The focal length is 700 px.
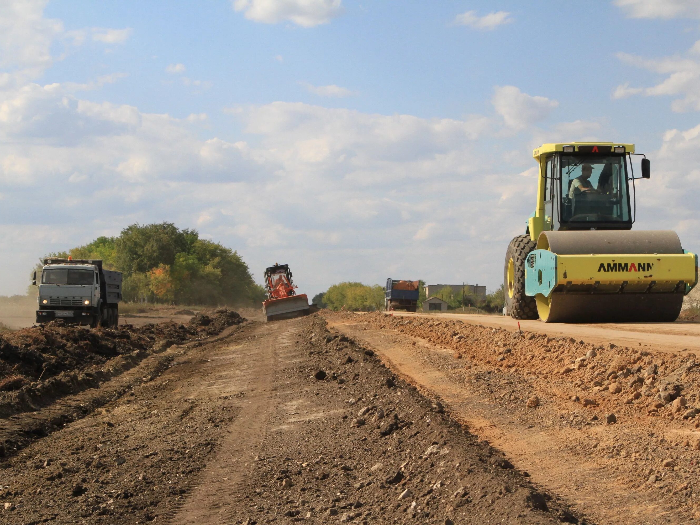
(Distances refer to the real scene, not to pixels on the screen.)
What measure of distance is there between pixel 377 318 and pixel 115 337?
33.0ft

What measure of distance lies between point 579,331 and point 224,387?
6.83 m

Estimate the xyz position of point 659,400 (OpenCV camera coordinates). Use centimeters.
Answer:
(331, 148, 746)

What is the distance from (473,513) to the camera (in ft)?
16.7

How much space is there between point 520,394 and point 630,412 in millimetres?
2012

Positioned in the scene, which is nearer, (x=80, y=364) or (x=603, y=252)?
(x=603, y=252)

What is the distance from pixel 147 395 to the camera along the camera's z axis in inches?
537

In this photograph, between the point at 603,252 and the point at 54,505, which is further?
the point at 603,252

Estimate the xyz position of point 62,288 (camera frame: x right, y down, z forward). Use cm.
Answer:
(-1163, 106, 2869)

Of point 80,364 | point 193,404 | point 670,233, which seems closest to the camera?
point 193,404

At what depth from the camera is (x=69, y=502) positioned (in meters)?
6.58

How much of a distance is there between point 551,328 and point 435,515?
8.88 metres

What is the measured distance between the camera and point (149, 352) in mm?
23493

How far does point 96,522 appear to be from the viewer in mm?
5989

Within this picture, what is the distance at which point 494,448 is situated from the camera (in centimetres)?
702

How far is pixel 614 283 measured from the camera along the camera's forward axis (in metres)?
13.4

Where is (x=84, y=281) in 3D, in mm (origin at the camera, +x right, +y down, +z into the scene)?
(-10942, 775, 29165)

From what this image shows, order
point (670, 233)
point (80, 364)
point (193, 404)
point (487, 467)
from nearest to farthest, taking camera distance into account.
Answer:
point (487, 467) < point (193, 404) < point (670, 233) < point (80, 364)

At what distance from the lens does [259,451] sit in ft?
27.0

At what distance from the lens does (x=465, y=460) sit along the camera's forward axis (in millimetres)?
6077

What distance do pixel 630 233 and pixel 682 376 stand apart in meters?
7.12

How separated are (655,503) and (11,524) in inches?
207

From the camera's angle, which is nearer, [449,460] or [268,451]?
[449,460]
